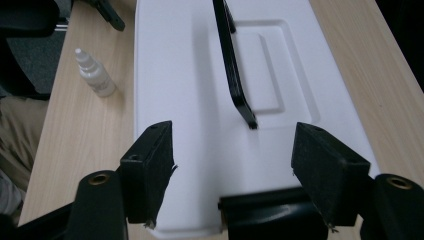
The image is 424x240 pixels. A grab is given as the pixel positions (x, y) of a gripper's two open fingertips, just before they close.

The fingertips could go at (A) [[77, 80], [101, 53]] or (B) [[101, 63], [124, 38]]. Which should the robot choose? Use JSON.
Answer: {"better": "A", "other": "finger_hits_object"}

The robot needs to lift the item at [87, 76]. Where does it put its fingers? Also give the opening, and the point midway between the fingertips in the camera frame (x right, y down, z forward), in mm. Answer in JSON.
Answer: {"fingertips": [[78, 77], [104, 60]], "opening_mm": 38, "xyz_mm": [-154, -66, 278]}

